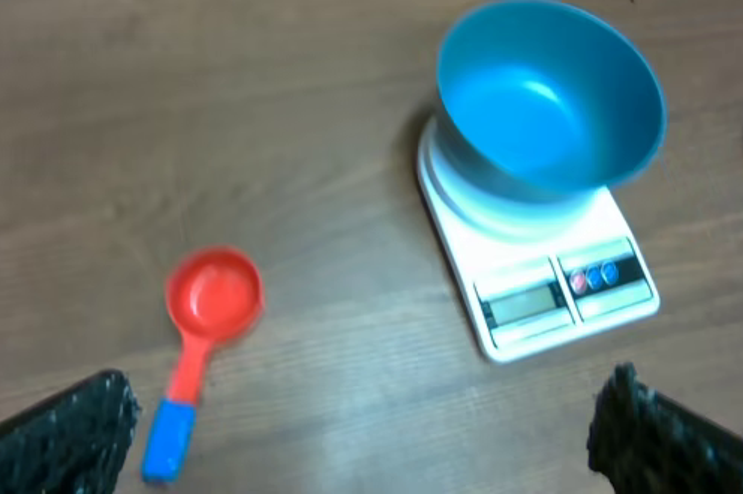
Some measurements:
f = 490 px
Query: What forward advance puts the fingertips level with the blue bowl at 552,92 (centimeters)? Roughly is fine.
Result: 35 centimeters.
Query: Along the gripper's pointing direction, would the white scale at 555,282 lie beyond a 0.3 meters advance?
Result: No.
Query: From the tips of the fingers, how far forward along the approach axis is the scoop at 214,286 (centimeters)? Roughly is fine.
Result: 22 centimeters.
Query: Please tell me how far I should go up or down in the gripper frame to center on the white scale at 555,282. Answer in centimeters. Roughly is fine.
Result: 13 centimeters down.
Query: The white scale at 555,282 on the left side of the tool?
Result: No.
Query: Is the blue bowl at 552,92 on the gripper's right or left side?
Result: Right.
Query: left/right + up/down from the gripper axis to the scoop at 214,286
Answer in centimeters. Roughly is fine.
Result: 11 centimeters to the left and 12 centimeters down.
